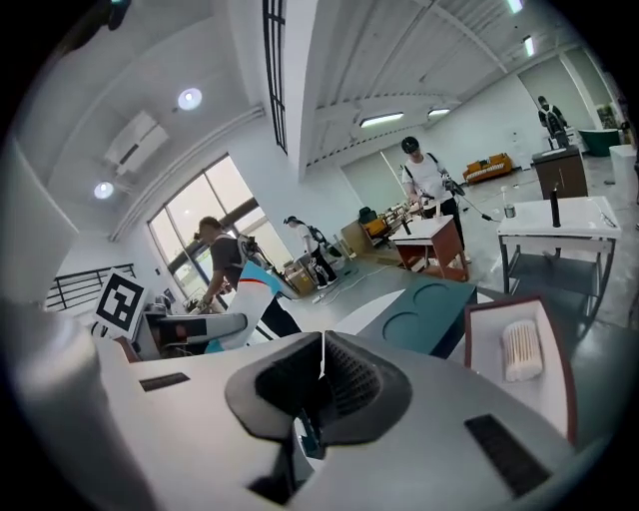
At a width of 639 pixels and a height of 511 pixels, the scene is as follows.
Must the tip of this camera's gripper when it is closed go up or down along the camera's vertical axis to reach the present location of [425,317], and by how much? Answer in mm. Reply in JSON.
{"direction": "down", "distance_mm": 62}

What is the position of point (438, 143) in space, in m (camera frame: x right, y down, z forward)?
(4.458, -4.319, 4.072)

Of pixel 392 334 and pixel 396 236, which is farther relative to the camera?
pixel 396 236

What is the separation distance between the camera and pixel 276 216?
3.853 m

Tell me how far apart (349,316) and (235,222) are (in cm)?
446.2

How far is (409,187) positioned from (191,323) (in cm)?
200.6

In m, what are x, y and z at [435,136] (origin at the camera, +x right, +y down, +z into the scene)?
(4.292, -4.531, 3.958)

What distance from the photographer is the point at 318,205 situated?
158.37 inches

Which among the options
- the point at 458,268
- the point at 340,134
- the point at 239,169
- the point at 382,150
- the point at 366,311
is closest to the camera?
the point at 366,311

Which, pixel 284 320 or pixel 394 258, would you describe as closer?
pixel 284 320

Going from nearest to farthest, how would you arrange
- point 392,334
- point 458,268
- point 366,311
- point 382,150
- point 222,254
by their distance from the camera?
1. point 392,334
2. point 366,311
3. point 222,254
4. point 458,268
5. point 382,150

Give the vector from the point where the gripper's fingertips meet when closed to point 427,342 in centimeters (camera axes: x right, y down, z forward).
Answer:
(17.6, 8.6, 8.6)

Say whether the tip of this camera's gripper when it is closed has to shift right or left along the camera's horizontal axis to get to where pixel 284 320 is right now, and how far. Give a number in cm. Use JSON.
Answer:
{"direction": "left", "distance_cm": 37.8}

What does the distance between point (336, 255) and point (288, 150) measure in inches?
101.31

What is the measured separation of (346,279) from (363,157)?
4.126 m

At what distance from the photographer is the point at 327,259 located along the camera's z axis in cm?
323.0

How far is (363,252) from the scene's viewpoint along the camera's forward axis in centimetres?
425.7

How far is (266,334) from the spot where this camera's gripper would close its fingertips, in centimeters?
197.3

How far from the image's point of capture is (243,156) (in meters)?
3.601

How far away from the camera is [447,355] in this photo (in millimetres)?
197

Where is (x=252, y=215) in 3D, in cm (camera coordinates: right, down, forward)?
(-199.3, -117.3, 399.6)

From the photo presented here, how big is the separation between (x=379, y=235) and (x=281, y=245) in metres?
2.735

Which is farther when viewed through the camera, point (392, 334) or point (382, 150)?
point (382, 150)

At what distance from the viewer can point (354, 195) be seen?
4248mm

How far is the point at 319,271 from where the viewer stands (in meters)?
2.832

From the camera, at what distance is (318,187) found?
4.010m

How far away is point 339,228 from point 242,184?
3.182 m
